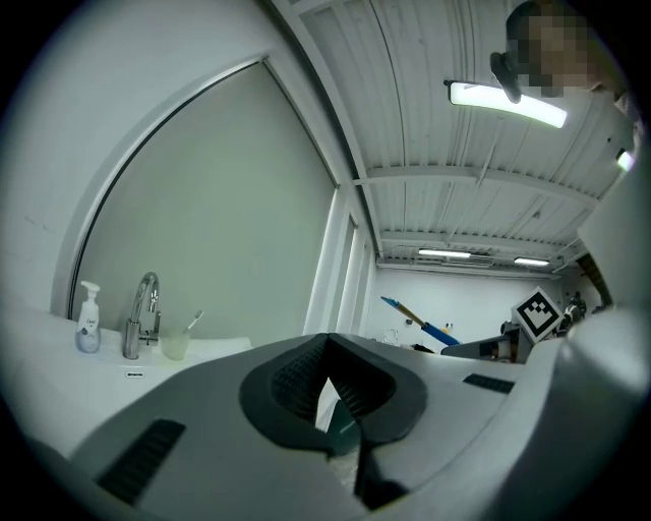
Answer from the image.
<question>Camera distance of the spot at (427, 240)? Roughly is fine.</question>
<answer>2.8 m.</answer>
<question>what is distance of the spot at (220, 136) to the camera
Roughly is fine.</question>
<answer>0.6 m.</answer>
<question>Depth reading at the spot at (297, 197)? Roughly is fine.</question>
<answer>1.2 m.</answer>
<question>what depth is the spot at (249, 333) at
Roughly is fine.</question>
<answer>0.8 m.</answer>
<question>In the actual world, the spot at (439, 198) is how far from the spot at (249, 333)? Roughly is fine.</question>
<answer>2.9 m.</answer>
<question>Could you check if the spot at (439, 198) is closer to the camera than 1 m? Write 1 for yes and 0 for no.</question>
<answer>0</answer>
